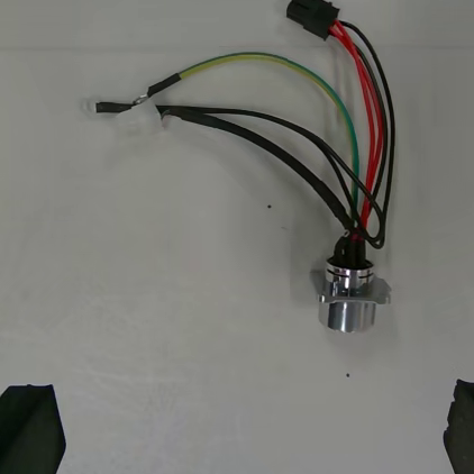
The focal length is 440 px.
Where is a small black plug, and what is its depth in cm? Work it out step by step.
Location: (312, 12)
Endpoints: (290, 2), (333, 24)
Apparent size = sqrt((333 - 290)^2 + (24 - 2)^2) = 48 px
True size ≈ 2.5 cm
Depth = focal length * true size / apparent size = 440 * 2.5 / 48 = 22.9 cm
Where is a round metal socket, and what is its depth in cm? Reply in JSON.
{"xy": [352, 300], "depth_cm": 19.4}
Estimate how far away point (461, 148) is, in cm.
22.4
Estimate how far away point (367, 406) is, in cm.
21.1
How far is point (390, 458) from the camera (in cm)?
20.9
